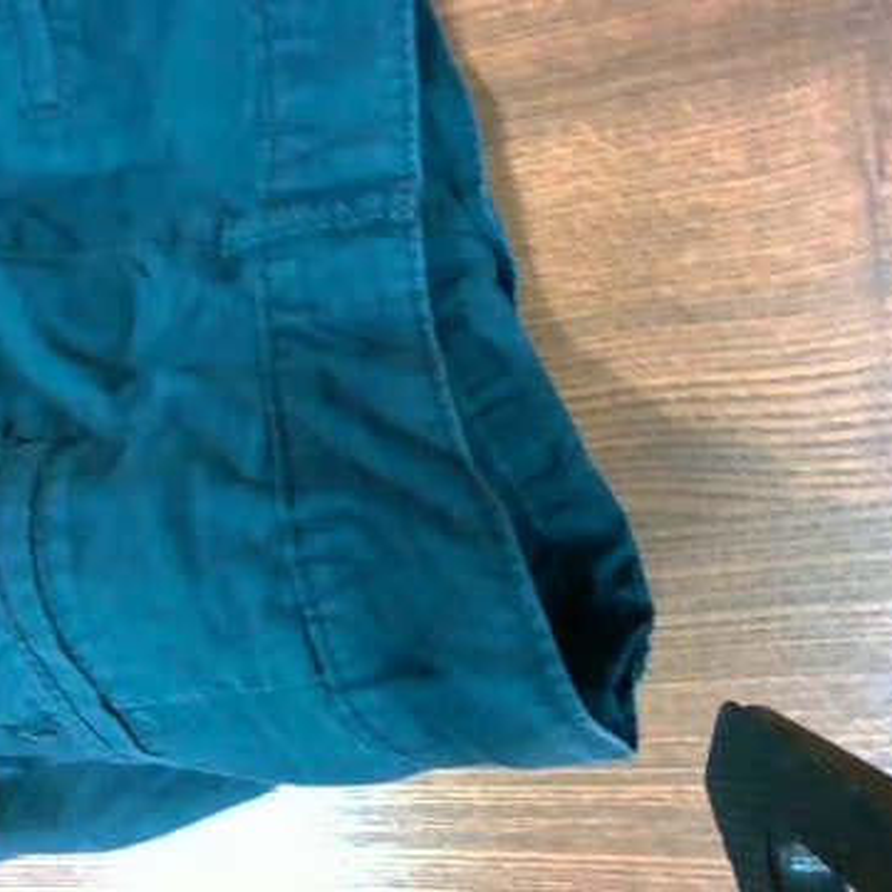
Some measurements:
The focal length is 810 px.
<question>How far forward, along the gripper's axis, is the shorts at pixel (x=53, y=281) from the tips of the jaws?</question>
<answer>0.151 meters</answer>
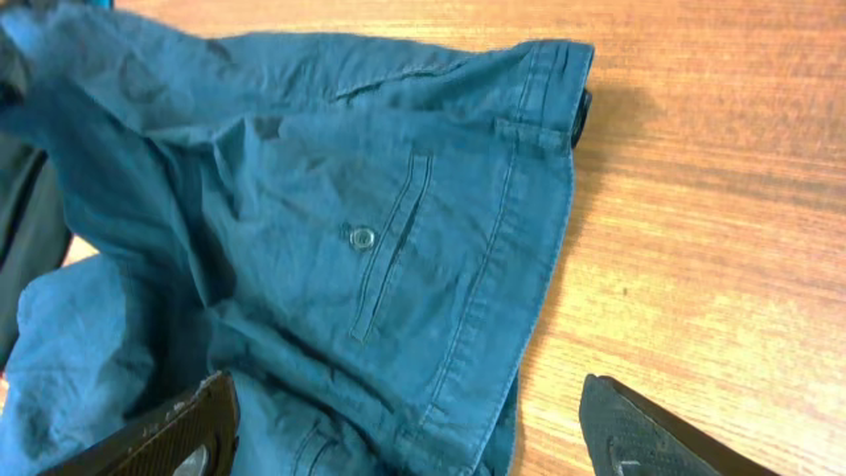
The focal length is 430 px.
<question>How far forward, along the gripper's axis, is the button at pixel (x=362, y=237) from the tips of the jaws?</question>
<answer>0.172 meters</answer>
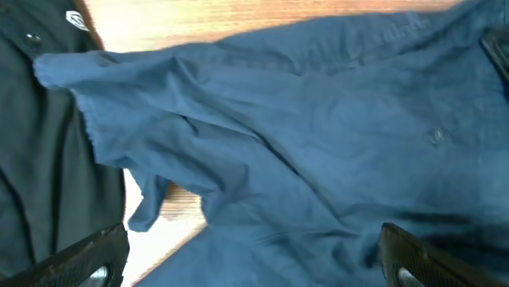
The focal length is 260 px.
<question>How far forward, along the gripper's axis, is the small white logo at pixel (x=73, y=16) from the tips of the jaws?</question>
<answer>0.225 meters</answer>
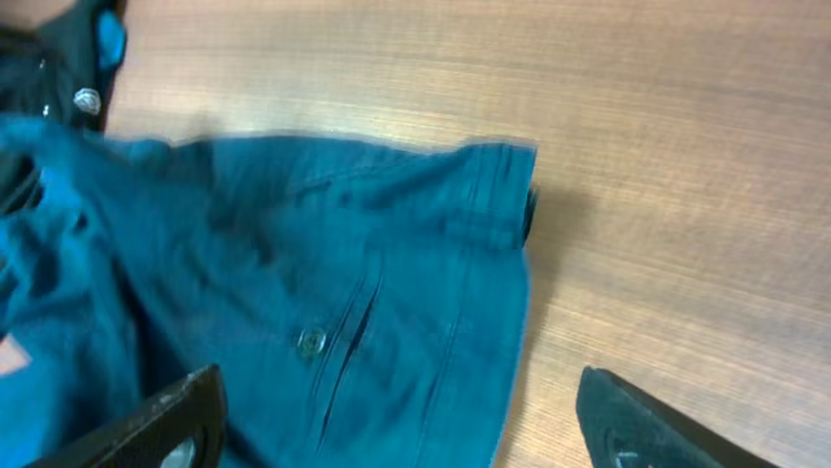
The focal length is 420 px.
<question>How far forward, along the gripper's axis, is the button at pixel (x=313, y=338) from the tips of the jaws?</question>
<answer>0.140 meters</answer>
